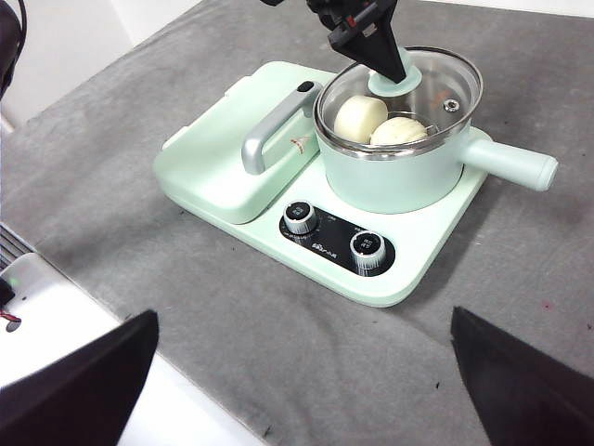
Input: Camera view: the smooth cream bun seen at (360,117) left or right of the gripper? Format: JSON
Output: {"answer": "right"}
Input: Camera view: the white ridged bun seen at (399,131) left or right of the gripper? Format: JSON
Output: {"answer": "right"}
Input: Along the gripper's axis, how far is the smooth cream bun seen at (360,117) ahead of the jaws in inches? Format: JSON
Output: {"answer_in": 13.6}
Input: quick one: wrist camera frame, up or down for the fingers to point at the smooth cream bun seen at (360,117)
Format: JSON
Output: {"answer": "up"}
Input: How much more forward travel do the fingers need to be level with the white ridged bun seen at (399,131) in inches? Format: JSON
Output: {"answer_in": 12.6}
